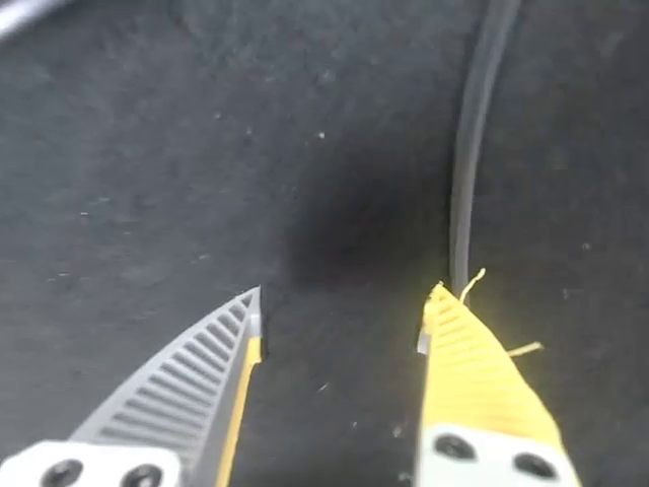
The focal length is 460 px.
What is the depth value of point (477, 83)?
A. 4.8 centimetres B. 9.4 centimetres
B
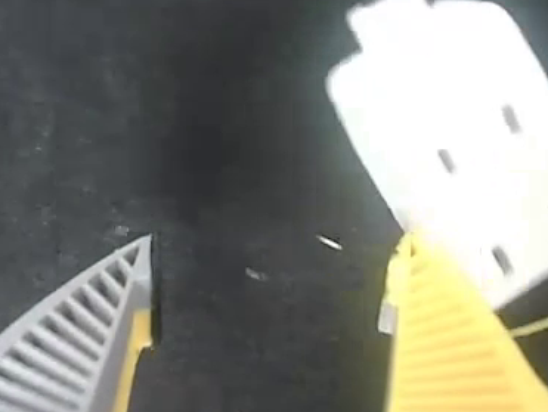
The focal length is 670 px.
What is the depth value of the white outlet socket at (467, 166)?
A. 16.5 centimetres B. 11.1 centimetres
B
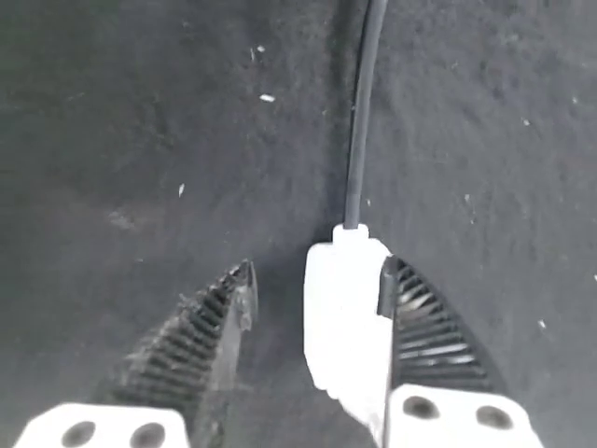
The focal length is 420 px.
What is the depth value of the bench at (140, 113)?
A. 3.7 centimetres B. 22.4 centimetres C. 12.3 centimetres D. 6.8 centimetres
C
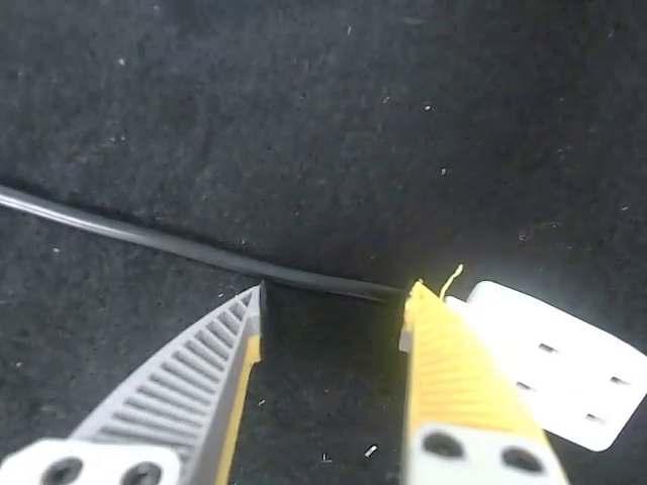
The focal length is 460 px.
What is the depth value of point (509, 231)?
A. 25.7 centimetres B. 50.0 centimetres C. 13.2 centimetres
C
